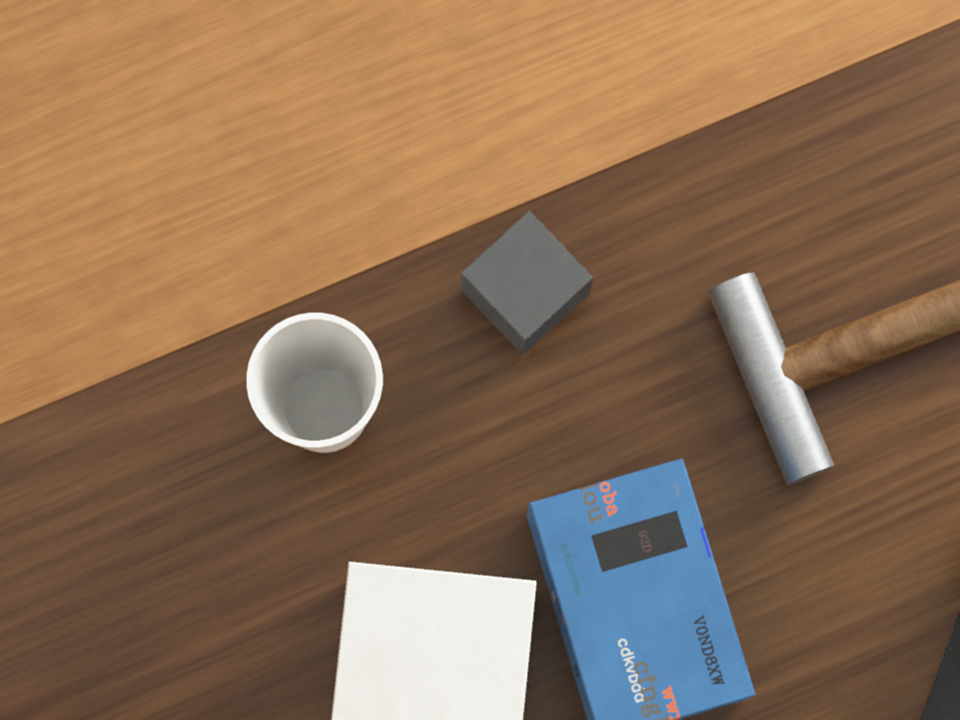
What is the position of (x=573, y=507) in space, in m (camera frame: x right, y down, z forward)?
(0.047, 0.074, 1.407)

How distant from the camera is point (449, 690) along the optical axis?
1.381 meters

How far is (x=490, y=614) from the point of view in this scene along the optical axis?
1.387 metres

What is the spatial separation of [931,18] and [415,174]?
443 mm

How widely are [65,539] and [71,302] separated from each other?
80.4 cm

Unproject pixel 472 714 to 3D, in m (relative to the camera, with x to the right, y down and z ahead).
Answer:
(-0.004, 0.175, 1.379)

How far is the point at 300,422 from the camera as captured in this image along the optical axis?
1.472 meters

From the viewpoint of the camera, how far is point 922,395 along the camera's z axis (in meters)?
1.481

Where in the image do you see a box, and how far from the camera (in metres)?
(639,598), 1.400 metres

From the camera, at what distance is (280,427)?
1.412 meters

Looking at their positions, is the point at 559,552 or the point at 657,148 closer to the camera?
the point at 559,552

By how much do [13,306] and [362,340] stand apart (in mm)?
923

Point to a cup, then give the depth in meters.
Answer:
[315,381], 1.476 meters

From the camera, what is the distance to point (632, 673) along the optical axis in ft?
4.573

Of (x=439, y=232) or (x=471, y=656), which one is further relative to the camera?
(x=439, y=232)

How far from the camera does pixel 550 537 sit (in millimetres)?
1404

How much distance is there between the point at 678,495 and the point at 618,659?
0.289 ft

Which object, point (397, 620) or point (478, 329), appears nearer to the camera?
point (397, 620)

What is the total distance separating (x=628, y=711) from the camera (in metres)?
1.391
